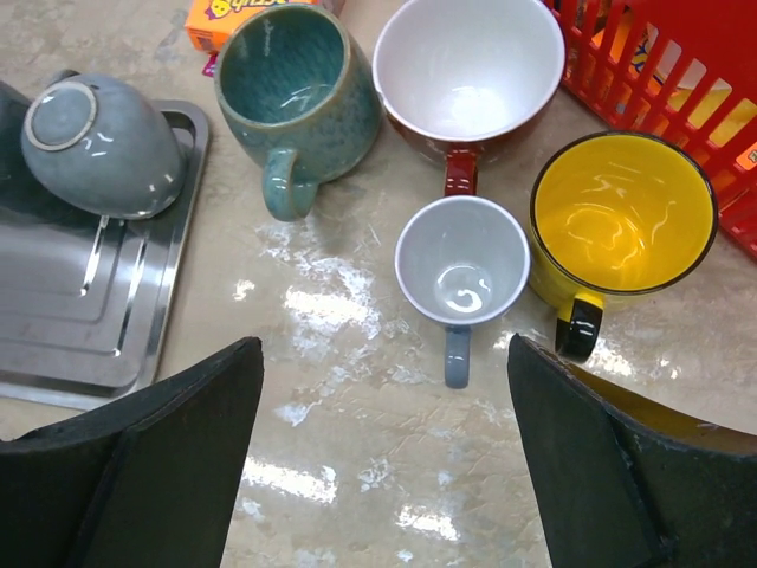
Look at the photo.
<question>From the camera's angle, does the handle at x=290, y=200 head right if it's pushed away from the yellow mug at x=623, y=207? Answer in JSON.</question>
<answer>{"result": "no"}</answer>
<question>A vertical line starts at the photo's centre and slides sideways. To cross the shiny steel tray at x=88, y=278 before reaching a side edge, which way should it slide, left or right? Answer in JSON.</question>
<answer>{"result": "left"}</answer>
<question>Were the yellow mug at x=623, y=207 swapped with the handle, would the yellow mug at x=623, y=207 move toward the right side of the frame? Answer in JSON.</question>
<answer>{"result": "no"}</answer>
